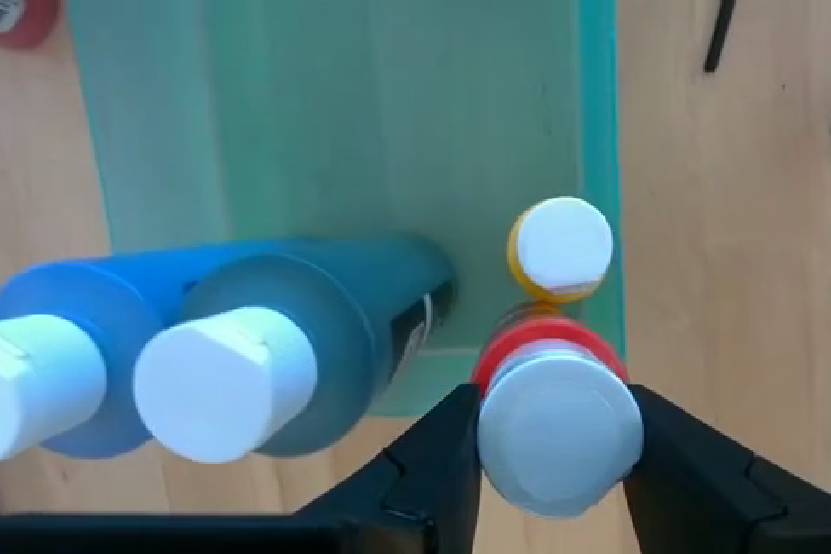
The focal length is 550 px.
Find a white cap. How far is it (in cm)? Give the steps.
Pixel: (24, 360)
Opposite edges: (27, 316), (27, 447)
Apparent size = 447 - 316 = 131 px
Real size: about 2.8 cm
Depth = focal length * real size / apparent size = 550 * 2.8 / 131 = 11.8 cm
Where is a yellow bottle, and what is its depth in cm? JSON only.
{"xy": [562, 232], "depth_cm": 15.3}
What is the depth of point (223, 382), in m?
0.10
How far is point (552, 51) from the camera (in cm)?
23.8
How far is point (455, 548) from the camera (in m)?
0.07
